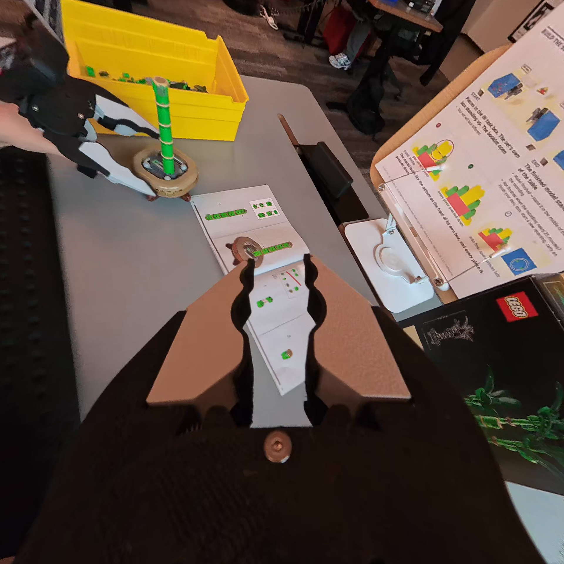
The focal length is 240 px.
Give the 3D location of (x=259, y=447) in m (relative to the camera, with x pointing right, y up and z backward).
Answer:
(-0.005, -0.035, -0.050)

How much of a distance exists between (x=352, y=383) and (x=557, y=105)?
1.480ft

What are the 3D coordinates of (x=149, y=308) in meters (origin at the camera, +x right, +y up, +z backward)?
(-0.195, -0.039, -0.348)

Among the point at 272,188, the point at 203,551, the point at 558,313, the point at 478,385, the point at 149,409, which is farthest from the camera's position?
the point at 272,188

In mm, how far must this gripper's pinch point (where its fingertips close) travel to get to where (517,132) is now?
393

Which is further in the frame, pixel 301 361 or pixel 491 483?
pixel 301 361

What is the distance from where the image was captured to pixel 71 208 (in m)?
0.370

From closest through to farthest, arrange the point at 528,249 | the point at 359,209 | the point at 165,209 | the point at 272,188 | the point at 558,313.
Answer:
1. the point at 558,313
2. the point at 528,249
3. the point at 165,209
4. the point at 272,188
5. the point at 359,209

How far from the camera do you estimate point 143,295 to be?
35.2cm

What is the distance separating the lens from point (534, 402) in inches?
8.98

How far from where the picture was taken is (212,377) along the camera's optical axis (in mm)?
68

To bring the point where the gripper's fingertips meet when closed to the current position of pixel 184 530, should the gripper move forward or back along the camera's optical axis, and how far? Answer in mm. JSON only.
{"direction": "back", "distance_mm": 113}

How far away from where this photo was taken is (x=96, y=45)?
0.466 meters

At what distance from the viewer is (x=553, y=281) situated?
0.235m

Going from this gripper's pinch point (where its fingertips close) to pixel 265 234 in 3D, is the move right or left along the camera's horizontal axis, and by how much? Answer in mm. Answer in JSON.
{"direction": "left", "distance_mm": 30}

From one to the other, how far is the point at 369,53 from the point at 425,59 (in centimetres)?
91.2

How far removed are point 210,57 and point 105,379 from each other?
690mm

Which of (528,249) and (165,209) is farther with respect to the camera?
(165,209)

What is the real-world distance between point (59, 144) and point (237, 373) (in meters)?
0.399

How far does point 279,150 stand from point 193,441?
2.141ft

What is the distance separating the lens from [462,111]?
1.148 ft

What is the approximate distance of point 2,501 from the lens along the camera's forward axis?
219mm

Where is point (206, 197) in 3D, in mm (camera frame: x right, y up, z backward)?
(-147, 166, -463)

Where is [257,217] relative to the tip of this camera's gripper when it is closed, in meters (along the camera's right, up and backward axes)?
(-0.049, 0.117, -0.329)

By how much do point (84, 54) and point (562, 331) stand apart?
0.851 metres

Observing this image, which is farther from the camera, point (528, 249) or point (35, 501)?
point (528, 249)

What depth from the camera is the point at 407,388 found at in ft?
0.214
